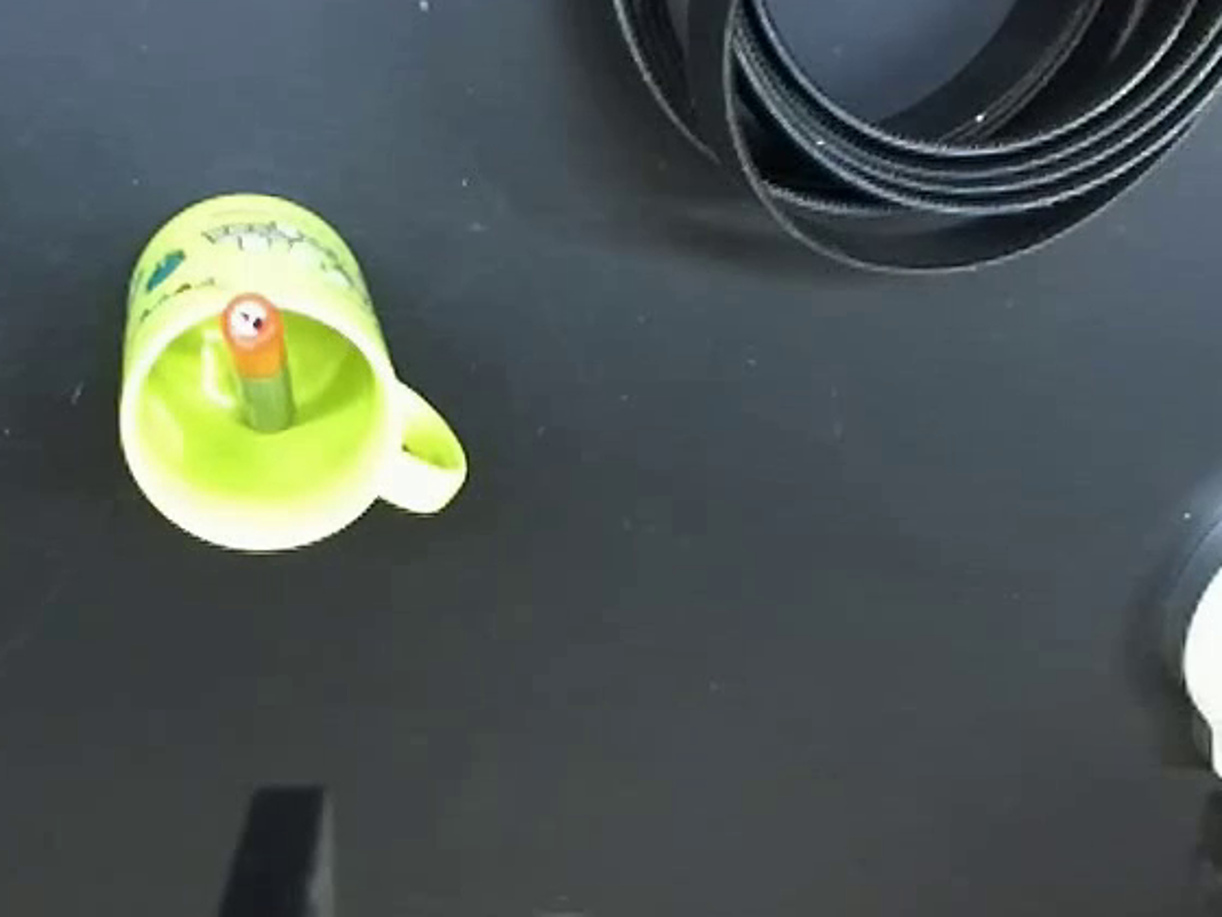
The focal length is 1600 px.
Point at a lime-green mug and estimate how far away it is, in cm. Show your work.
Position in the image: (254, 490)
Edges: (163, 227), (337, 530)
Size in pixels = √((337 - 163)² + (530 - 227)²) = 349 px
Real size ≈ 11.8 cm
Distance from the camera = focal length · real size / size in pixels = 1600 · 11.8 / 349 = 54.1 cm
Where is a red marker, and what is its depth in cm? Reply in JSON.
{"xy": [254, 326], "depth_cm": 45.3}
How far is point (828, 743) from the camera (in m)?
0.726
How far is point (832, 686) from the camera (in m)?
0.708
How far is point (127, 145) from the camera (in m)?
0.531
